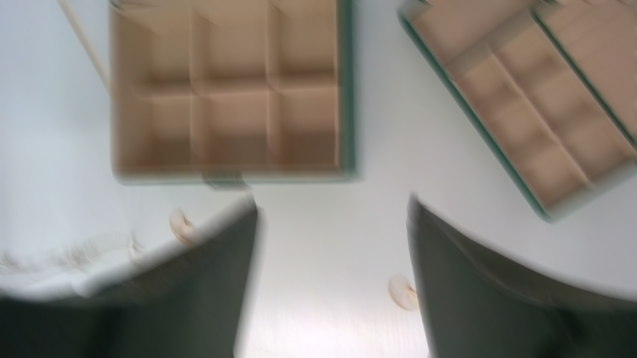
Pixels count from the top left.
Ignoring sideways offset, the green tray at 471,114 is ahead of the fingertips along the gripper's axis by 0.156 meters.
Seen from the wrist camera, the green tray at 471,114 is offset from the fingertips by 0.116 meters right.
